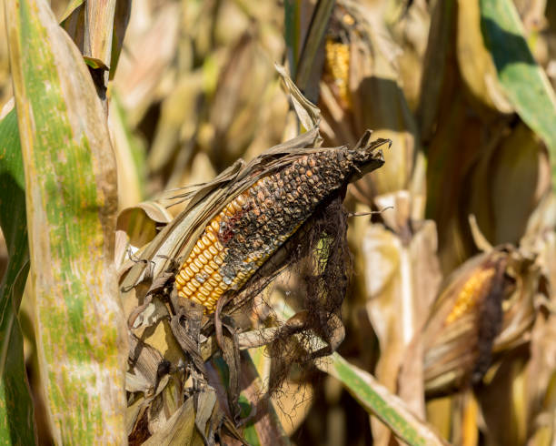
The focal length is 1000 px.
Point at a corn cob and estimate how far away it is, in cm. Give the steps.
Pixel: (264, 221)
Edges: (179, 292), (384, 141)
Span in the image = √((384 - 179)² + (292 - 141)²) = 255 px
Real span ≈ 15.7 cm
Depth = focal length · real span / span in the image = 1000 · 15.7 / 255 = 61.6 cm
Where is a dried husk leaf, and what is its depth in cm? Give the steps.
Pixel: (478, 318)
Edges: (427, 394), (521, 256)
Span in the image = √((521 - 427)² + (394 - 256)²) = 167 px
Real span ≈ 16.5 cm
Depth = focal length · real span / span in the image = 1000 · 16.5 / 167 = 98.8 cm
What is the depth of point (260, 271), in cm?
64.1
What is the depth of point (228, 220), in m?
0.625
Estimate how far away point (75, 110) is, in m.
0.546
